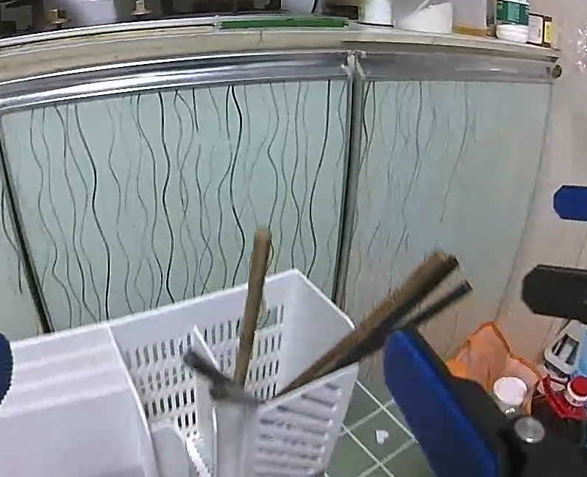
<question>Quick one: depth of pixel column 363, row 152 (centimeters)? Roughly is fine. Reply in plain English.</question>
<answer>The estimated depth of pixel column 363, row 152 from the camera is 60 cm.</answer>
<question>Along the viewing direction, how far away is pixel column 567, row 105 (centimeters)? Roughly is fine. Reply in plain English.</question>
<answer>From the lens, pixel column 567, row 105 is about 69 cm away.</answer>
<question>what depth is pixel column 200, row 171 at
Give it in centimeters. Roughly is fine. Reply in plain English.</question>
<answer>Along the camera's viewing axis, pixel column 200, row 171 is 55 cm out.</answer>
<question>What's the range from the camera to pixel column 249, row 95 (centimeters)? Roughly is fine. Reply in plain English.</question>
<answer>The camera sees pixel column 249, row 95 at a depth of 53 cm.</answer>
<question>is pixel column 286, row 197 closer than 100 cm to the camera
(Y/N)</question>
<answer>Y.</answer>
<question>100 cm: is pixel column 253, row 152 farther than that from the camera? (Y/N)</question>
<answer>N.</answer>
